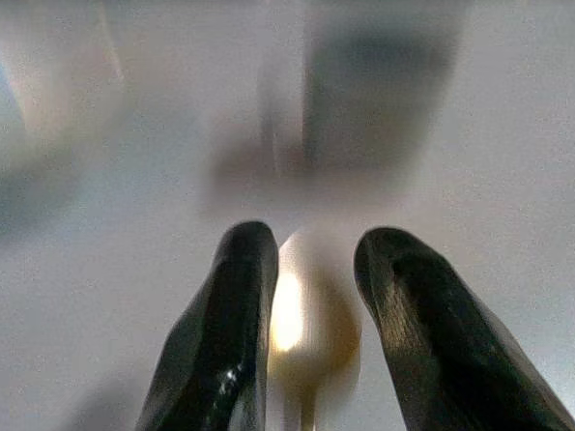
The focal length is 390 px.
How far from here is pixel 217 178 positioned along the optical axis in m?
0.233

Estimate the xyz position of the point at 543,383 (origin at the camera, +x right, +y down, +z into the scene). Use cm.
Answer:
(3.9, 2.6, 6.0)

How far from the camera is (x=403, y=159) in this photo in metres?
0.210

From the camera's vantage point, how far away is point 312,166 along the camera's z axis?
23.8cm

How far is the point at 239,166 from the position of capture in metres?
0.241

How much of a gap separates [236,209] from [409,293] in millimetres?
152

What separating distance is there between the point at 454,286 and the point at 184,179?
0.189m

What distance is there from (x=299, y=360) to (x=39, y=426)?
92mm

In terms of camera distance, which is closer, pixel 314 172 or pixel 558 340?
pixel 558 340

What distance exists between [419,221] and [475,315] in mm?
153

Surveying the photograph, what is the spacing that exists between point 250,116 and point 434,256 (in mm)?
228

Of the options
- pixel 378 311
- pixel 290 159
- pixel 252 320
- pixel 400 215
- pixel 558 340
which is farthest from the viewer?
pixel 290 159

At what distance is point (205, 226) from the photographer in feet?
0.669

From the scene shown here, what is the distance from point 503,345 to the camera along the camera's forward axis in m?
0.060

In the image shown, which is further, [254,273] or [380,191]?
[380,191]

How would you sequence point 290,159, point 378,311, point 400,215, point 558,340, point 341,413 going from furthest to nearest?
1. point 290,159
2. point 400,215
3. point 558,340
4. point 341,413
5. point 378,311

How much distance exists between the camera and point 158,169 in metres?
0.238

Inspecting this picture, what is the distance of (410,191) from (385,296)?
15.6cm

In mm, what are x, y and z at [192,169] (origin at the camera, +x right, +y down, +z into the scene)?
(-58, -28, 239)

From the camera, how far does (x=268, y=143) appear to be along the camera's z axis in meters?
0.259

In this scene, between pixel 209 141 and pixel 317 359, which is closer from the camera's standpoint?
pixel 317 359

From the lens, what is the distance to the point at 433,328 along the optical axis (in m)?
0.063

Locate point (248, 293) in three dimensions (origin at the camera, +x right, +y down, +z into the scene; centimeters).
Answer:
(-0.7, 1.3, 6.8)
